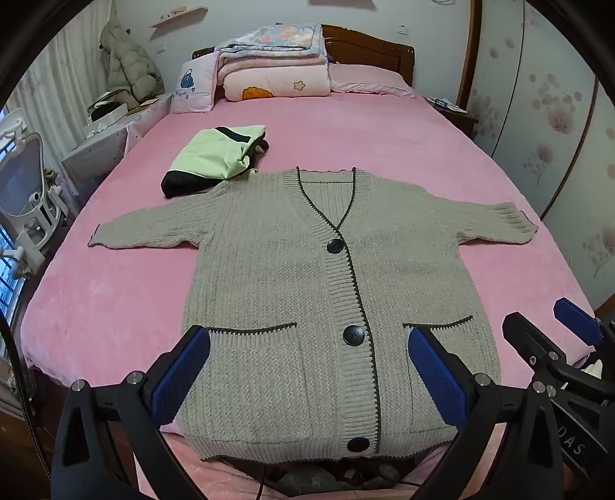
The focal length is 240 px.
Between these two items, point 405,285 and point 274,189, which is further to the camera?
point 274,189

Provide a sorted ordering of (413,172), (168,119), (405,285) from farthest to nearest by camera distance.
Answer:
(168,119) > (413,172) > (405,285)

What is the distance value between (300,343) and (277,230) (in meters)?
0.22

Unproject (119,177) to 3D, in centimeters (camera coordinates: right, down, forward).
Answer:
(-73.9, -32.9, 67.6)

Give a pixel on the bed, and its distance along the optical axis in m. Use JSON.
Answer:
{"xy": [384, 127], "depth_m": 0.840}

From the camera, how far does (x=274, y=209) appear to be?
1.594 feet

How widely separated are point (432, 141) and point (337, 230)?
0.72 metres

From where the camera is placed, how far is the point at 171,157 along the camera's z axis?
71.2 cm

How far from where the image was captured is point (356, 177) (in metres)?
0.56

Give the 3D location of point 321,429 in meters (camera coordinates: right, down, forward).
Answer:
(0.019, 0.205, 0.236)

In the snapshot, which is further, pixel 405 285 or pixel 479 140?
pixel 479 140

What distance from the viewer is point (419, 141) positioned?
773 mm

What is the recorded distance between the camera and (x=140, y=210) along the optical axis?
51.0cm

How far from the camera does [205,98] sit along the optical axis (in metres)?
1.01

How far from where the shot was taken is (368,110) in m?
0.99

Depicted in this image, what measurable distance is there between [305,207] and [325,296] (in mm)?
215

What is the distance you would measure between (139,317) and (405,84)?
6.325 ft

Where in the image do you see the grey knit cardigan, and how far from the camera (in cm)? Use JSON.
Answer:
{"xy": [291, 277], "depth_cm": 37.2}

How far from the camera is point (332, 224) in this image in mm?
452
